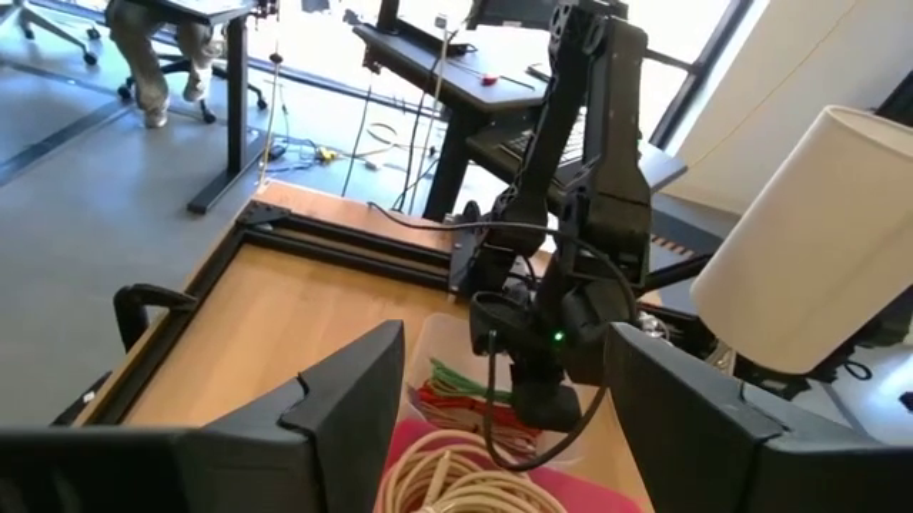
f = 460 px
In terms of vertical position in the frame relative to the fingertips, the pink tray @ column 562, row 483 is further down.
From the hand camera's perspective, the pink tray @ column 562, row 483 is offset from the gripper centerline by 0.296m down.
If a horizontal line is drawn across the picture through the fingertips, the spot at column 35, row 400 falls below it.
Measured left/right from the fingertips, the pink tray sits 0.087m to the right.
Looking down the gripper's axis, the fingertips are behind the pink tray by 0.246m.
